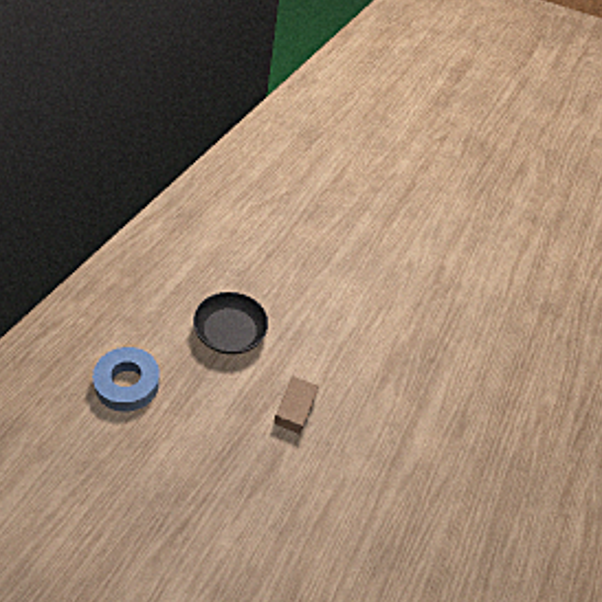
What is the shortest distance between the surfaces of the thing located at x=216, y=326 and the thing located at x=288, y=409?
0.053 m
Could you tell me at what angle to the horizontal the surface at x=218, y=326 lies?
1 degree
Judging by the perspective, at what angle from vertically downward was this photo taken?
41 degrees
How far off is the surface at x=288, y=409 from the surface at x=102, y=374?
0.199 m
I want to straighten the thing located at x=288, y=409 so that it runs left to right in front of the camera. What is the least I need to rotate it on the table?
71 degrees
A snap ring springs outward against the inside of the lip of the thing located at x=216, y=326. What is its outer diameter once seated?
0.083 m
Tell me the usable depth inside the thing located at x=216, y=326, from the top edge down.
0.017 m
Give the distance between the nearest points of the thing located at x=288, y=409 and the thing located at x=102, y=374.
0.128 m
